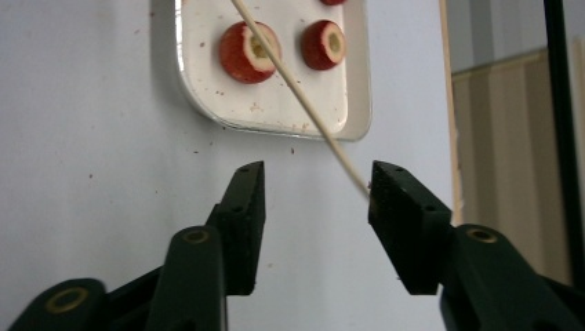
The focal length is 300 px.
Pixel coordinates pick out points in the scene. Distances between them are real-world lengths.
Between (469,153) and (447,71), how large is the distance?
0.981 metres

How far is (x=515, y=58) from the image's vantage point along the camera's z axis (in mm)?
1155

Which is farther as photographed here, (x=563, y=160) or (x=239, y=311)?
(x=563, y=160)

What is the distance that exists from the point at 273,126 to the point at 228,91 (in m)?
0.034

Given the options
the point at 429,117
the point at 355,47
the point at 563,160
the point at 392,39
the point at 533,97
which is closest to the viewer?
the point at 355,47

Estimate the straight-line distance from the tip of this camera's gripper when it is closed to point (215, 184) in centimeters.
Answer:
6.1

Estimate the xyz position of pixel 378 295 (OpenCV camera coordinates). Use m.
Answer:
(0.073, 0.109, 0.250)

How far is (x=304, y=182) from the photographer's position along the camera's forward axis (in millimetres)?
197

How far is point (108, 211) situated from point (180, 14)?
8.7cm

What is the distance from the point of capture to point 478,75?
1.250m

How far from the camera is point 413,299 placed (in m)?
0.293

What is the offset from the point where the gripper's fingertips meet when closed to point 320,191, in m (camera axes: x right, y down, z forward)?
(0.012, 0.009, 0.096)

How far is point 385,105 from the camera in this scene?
280 millimetres

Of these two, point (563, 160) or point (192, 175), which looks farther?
point (563, 160)

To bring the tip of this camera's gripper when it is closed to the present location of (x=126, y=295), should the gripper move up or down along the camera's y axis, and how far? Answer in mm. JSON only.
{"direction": "down", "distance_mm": 19}

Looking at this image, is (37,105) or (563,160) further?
(563,160)

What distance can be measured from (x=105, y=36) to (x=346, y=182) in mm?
173

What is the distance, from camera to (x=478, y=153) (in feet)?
4.053

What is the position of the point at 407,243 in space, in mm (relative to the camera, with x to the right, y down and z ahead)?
(30, 20, 77)

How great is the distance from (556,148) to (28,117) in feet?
3.862

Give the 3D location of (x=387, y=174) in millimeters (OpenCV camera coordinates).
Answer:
(29, 2, 89)

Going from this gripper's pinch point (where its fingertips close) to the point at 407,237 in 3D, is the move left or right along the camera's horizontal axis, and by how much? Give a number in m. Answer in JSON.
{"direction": "right", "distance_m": 0.021}

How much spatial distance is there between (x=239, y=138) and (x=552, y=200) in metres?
1.316

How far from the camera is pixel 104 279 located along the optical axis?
11.5 cm

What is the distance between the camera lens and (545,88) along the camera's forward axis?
1085 millimetres

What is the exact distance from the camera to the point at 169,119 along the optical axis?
5.41 inches

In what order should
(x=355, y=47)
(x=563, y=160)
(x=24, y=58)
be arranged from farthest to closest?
(x=563, y=160) > (x=355, y=47) > (x=24, y=58)
